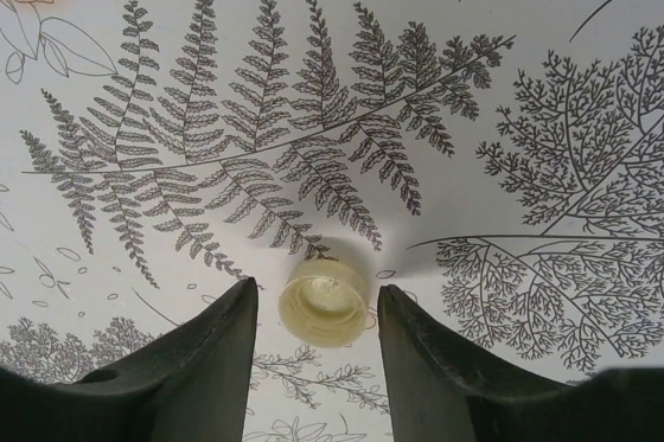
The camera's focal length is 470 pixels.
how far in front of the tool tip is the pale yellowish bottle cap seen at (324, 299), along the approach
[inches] approximately 0.2 in
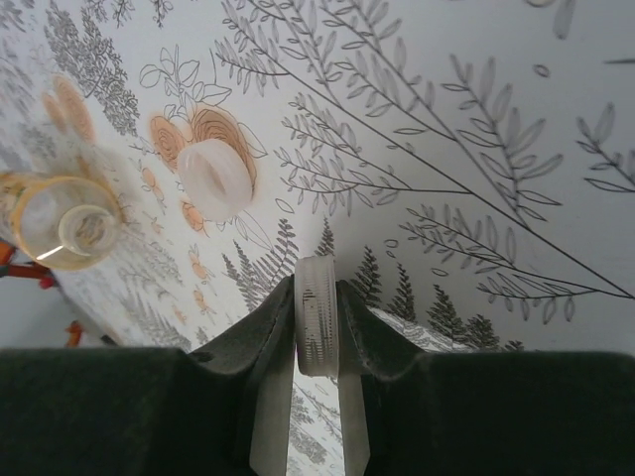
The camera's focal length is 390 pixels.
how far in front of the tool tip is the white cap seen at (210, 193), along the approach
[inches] approximately 1.5 in
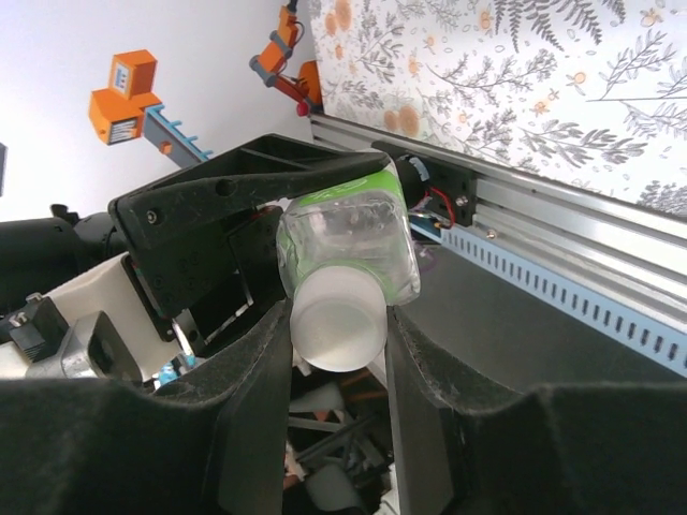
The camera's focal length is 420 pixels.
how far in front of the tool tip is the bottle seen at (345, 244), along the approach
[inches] approximately 1.0 in
